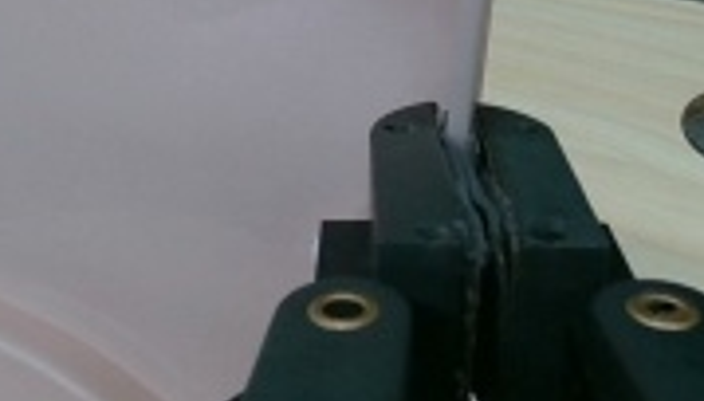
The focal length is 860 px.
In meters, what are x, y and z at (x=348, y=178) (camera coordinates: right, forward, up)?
(0.000, 0.130, 0.004)

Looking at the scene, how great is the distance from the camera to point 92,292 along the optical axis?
18.1 centimetres

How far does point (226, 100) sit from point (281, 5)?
0.023 metres

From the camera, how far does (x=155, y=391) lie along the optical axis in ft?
0.604

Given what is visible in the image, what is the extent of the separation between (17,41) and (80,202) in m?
0.033

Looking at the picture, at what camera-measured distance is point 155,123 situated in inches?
6.02

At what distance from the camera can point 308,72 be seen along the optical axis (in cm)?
12.6

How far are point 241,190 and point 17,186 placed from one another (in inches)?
2.27

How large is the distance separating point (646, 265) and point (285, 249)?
0.799 ft

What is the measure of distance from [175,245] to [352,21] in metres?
0.068

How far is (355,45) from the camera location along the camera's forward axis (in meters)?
0.117

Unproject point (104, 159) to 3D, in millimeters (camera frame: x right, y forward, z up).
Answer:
(-47, 164, 8)

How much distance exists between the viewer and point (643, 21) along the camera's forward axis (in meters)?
0.439

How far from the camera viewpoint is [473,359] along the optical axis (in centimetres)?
8.0

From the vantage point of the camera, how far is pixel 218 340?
0.170 m

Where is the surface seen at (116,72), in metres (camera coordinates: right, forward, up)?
(-0.042, 0.153, 0.023)

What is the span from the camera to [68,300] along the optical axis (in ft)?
0.608

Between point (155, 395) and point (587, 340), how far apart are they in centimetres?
13.1
